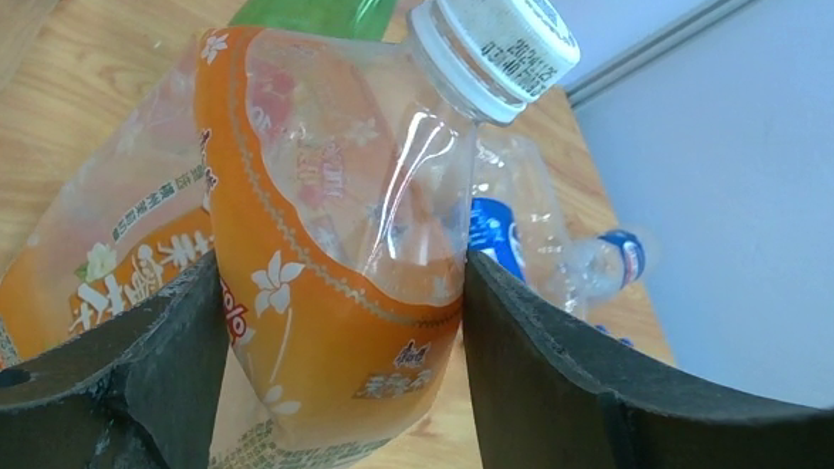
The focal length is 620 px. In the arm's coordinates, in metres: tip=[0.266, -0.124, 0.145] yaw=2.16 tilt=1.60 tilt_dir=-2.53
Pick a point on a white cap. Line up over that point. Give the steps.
White cap: at (495, 30)
Where the gripper would land: (349, 263)
Error right in the picture ≈ -0.025 m (measured in the arm's xy plane; from this camera angle, the point appears right of the landing spot)
Error up in the picture ≈ 0.006 m
Picture right, in the arm's axes = (cos(yaw), sin(yaw)) = (cos(2.16), sin(2.16)) = (-0.556, 0.831)
Picture up, in the arm's axes = (-sin(yaw), cos(yaw)) = (-0.831, -0.556)
Move = error right · picture right + error up · picture up = -0.025 · (-0.556, 0.831) + 0.006 · (-0.831, -0.556) = (0.009, -0.024) m
Target = tip + move = (0.266, -0.124) + (0.009, -0.024) = (0.275, -0.148) m
Distance to move = √(0.009² + (-0.024)²) = 0.026 m
Lined up to begin with (within 0.02 m)? 0.026 ≥ 0.02, so no
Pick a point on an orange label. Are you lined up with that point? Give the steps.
Orange label: at (338, 350)
Where the gripper would land: (349, 263)
Error right in the picture ≈ -0.011 m
Error up in the picture ≈ -0.030 m
Picture right, in the arm's axes = (cos(yaw), sin(yaw)) = (cos(2.16), sin(2.16)) = (-0.556, 0.831)
Picture up, in the arm's axes = (-sin(yaw), cos(yaw)) = (-0.831, -0.556)
Move = error right · picture right + error up · picture up = -0.011 · (-0.556, 0.831) + (-0.030) · (-0.831, -0.556) = (0.031, 0.008) m
Target = tip + move = (0.266, -0.124) + (0.031, 0.008) = (0.297, -0.116) m
Distance to move = √(0.031² + 0.008²) = 0.032 m
Lined up (within 0.02 m)? 0.032 ≥ 0.02, so no
